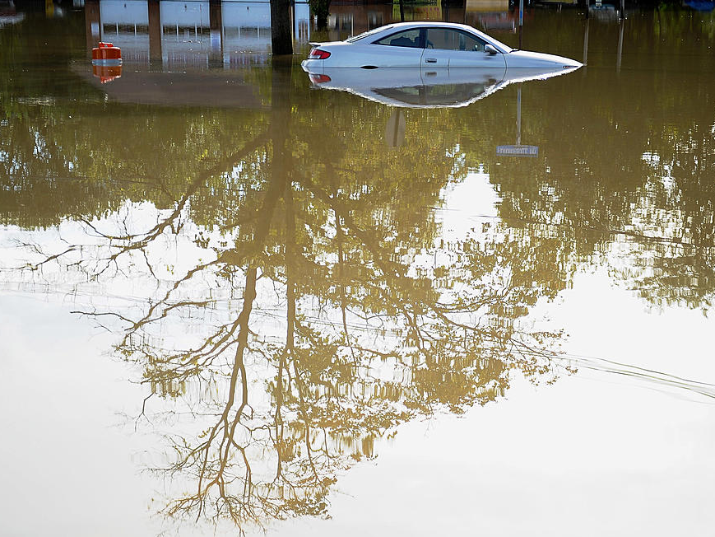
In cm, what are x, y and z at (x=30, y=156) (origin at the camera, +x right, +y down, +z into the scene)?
(-454, -155, 1232)

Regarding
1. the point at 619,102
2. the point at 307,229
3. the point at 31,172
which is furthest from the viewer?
the point at 619,102

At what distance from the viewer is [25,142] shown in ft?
43.3

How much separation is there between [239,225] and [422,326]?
3.21 meters

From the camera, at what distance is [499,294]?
25.1 feet

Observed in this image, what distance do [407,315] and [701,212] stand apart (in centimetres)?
450

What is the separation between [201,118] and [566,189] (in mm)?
6953

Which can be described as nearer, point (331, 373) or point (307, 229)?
point (331, 373)

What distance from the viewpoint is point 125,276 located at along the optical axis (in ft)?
26.4

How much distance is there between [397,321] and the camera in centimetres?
700

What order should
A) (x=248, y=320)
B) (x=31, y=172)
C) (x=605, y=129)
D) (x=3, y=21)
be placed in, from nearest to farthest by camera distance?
(x=248, y=320) → (x=31, y=172) → (x=605, y=129) → (x=3, y=21)

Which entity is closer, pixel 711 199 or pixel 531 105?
pixel 711 199

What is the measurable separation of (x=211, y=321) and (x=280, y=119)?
8.63m

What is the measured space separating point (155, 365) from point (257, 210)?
3904 mm

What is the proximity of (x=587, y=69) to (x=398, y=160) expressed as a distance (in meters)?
12.8

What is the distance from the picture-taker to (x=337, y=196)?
34.5 feet

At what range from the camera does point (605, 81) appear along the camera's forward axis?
67.7 feet

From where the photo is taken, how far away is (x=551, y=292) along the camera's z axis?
7606 mm

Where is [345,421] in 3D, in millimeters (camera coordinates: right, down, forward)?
(-77, 947, 5508)

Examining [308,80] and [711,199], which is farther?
[308,80]

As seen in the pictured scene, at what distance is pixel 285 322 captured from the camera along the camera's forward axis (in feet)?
22.8

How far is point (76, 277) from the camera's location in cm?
796

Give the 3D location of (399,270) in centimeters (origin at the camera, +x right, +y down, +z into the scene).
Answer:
(39, 2, 820)
